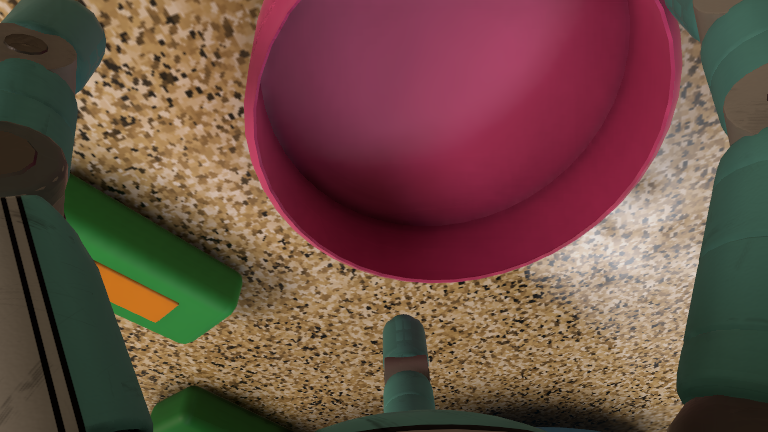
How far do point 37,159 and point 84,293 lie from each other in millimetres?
30

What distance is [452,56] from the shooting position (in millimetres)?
197

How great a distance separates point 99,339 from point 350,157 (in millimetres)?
171

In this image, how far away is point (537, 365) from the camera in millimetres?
373

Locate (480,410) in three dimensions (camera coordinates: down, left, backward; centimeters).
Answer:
(18.2, -9.0, -42.1)

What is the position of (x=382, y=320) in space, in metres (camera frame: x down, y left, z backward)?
(0.075, 0.001, -0.325)

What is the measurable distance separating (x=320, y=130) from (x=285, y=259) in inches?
3.84

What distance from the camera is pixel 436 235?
0.252m

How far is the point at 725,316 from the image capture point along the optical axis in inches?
2.44

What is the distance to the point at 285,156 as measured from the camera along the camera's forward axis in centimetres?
22.3

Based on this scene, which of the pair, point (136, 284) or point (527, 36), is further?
point (136, 284)

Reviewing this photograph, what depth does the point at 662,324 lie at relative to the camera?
34.1 centimetres

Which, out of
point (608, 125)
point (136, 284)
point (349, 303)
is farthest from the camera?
point (349, 303)

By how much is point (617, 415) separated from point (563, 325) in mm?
177

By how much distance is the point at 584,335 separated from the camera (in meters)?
0.347

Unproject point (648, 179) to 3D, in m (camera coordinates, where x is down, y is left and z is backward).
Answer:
(-0.020, -0.147, -0.250)

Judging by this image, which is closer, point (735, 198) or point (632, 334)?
point (735, 198)

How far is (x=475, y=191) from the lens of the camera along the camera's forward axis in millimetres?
247

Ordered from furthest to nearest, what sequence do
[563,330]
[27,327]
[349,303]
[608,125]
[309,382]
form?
[309,382], [563,330], [349,303], [608,125], [27,327]

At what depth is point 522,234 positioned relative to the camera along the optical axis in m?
0.231

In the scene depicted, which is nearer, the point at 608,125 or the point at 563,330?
the point at 608,125

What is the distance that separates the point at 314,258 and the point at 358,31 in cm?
14.3

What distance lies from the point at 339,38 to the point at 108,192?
153mm
